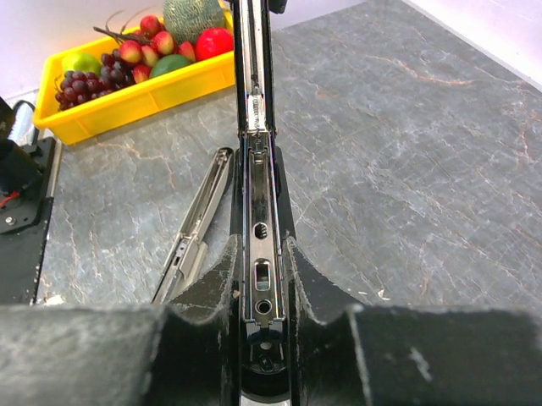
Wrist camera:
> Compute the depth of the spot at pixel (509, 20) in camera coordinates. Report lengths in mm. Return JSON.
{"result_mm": 494}
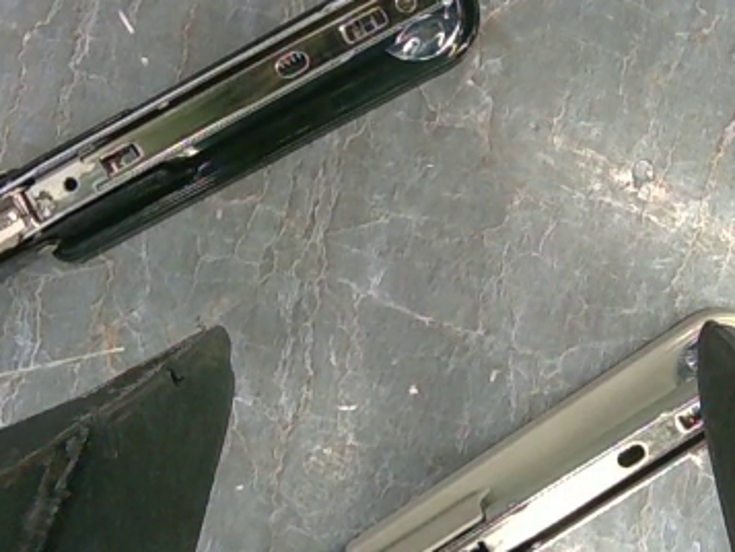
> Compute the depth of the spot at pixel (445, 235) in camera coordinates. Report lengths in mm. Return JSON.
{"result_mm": 259}
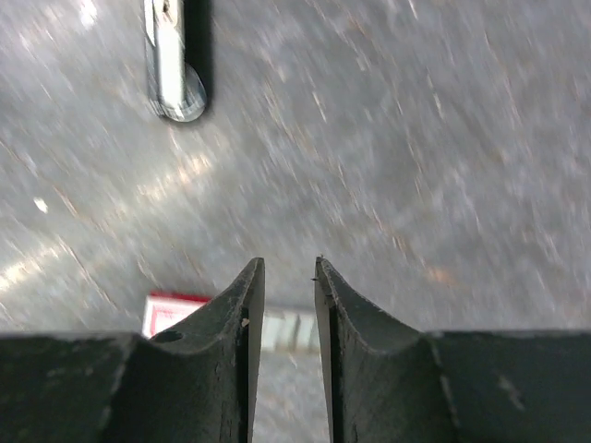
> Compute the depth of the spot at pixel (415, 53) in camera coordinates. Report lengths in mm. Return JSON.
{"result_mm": 215}
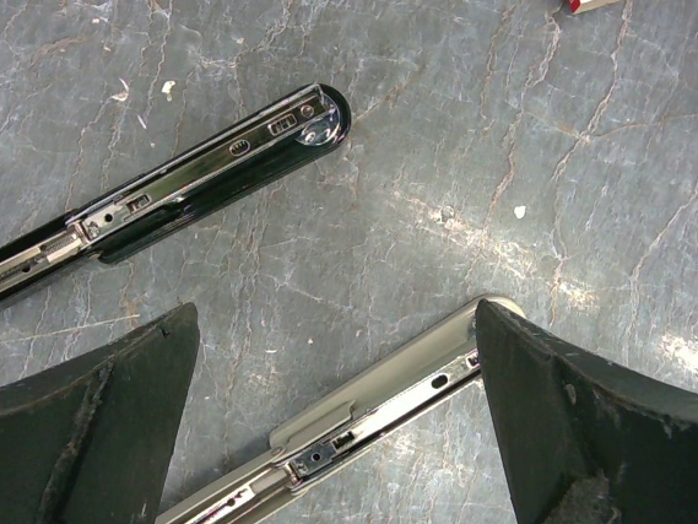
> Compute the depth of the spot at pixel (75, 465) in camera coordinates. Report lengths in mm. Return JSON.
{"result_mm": 81}
